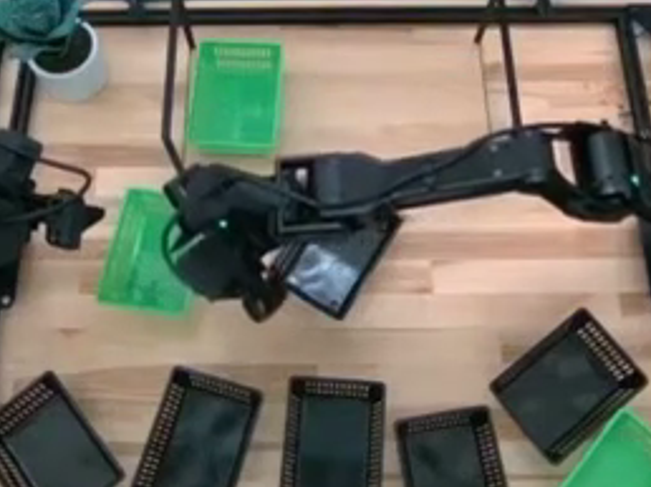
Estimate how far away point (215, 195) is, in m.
0.74
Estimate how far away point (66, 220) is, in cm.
79.9
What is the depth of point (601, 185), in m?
0.73
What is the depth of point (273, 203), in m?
0.77
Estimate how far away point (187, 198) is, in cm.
84.4
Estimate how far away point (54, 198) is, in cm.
81.3
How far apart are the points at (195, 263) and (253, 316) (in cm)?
10.8
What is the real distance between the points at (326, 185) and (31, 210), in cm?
31.9
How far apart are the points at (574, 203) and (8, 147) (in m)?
0.56
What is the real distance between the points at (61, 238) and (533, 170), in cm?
46.0
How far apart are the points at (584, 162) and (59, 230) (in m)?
0.51
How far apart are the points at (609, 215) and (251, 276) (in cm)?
37.7
